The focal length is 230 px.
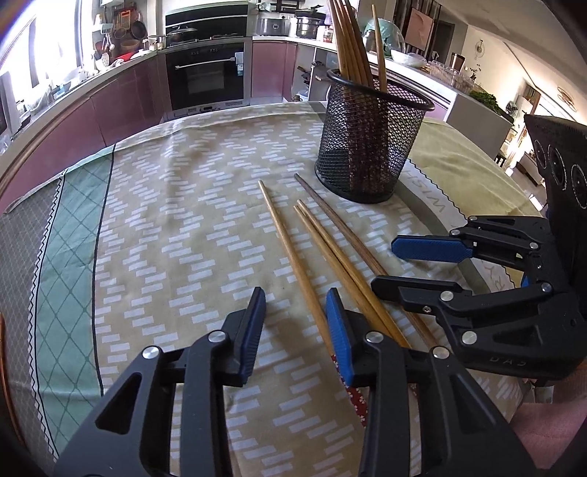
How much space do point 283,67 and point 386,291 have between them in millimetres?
2385

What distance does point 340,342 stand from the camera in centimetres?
8.1

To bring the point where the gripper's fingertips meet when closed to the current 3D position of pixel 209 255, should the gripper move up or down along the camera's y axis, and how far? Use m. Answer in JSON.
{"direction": "up", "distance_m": 0.023}

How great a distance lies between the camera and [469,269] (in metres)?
0.150

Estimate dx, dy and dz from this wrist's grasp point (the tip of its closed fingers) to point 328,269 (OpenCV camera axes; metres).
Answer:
(0.022, -0.015, 0.013)

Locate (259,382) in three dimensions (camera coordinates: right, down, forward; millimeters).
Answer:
(-18, 74, 97)

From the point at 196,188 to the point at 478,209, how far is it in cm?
31.1

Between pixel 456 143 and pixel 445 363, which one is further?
pixel 456 143

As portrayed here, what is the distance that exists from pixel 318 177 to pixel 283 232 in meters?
0.072

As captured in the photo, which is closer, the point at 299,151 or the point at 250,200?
the point at 250,200

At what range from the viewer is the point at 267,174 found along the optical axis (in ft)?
0.640

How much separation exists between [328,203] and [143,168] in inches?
7.33

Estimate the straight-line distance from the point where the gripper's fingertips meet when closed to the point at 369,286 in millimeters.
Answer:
48

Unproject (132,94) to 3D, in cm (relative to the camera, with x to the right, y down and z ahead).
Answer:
(-103.5, -91.1, 93.8)

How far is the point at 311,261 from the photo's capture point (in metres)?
0.146

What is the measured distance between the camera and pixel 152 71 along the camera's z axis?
4.080ft

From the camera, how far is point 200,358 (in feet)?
0.208

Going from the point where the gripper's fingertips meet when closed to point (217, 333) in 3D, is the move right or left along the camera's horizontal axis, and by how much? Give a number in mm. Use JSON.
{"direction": "left", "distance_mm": 30}

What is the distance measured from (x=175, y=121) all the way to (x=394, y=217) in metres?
0.271

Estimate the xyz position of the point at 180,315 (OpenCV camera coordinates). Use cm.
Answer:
(-6.6, 4.5, 11.4)

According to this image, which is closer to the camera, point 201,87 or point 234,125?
point 234,125

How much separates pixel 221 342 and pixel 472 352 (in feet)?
0.331

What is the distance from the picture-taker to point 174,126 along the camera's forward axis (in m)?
0.221

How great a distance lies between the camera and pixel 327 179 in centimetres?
19.1

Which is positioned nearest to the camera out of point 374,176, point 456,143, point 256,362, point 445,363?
point 445,363

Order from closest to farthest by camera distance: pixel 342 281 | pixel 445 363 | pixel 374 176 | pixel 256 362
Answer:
1. pixel 445 363
2. pixel 256 362
3. pixel 342 281
4. pixel 374 176

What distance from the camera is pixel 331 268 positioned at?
14.4 cm
